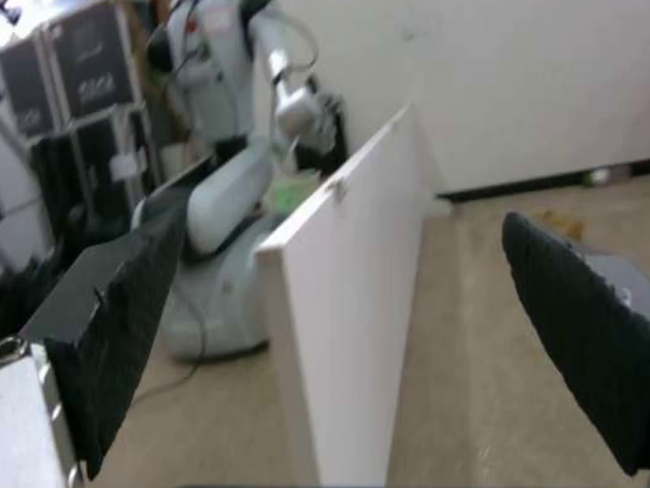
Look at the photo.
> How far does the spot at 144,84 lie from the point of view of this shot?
272 cm
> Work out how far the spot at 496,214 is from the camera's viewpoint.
176 cm
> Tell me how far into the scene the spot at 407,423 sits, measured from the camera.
82 cm
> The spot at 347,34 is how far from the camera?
199 cm
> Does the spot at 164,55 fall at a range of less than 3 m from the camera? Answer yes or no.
Yes
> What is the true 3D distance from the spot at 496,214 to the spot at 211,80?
125 cm
